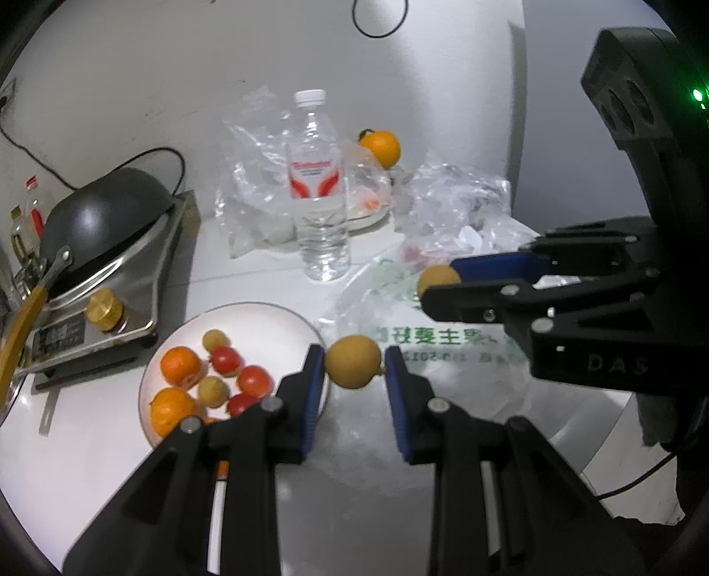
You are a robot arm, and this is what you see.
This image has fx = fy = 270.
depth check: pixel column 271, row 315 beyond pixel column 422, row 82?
No.
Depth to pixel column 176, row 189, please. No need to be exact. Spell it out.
Four hundred eighty-three millimetres.
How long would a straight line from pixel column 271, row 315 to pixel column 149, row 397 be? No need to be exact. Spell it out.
One hundred forty-five millimetres.
